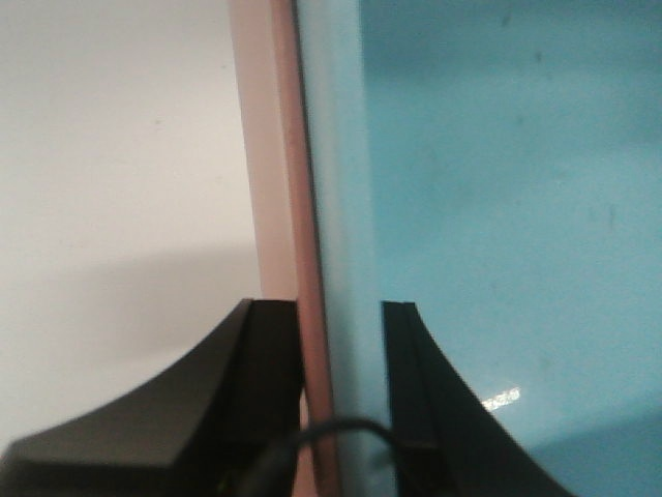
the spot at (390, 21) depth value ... 16.8 cm.
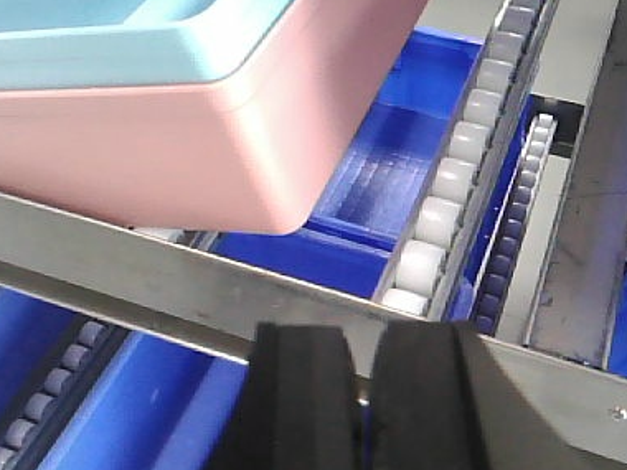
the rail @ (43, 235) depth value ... 45.4 cm.
